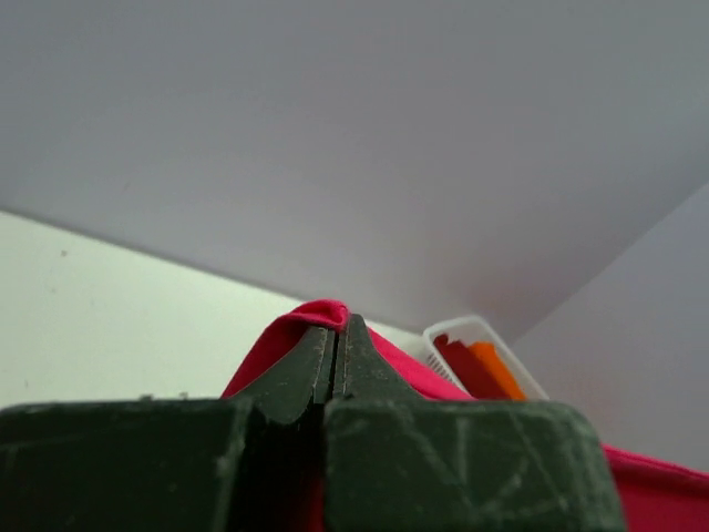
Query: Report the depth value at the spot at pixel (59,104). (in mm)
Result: It's roughly 600 millimeters from the lens.
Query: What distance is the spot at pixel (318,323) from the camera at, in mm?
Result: 129 millimeters.
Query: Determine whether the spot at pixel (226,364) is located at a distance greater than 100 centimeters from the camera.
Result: No
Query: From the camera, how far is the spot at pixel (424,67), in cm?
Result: Somewhere near 63.2 centimeters.
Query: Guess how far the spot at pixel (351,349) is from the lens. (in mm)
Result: It's about 106 millimeters away.
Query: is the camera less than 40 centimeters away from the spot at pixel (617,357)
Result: No
